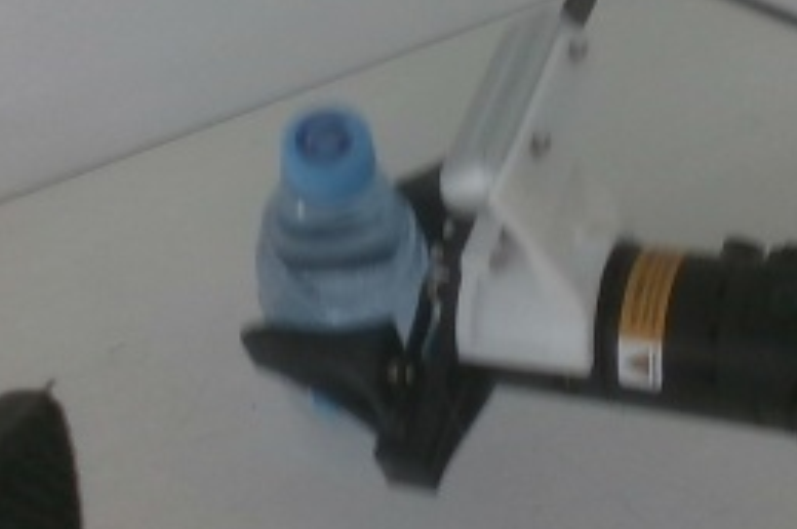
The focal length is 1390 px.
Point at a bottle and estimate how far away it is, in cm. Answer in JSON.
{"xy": [340, 256], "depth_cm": 47.8}
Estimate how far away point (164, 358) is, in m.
0.64
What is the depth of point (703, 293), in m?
0.45
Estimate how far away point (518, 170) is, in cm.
43.6
